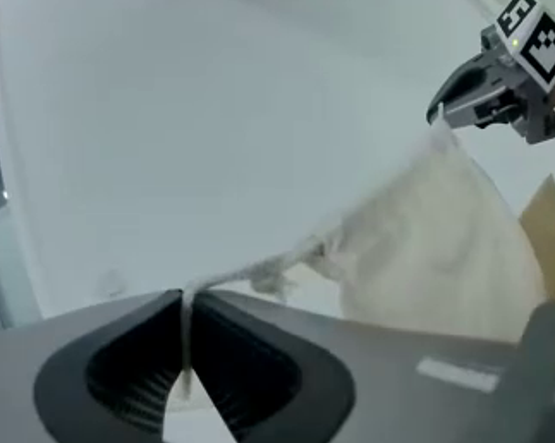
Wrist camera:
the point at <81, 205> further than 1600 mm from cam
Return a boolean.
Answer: false
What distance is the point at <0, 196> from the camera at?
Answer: 1146 mm
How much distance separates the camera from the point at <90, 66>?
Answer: 786 mm
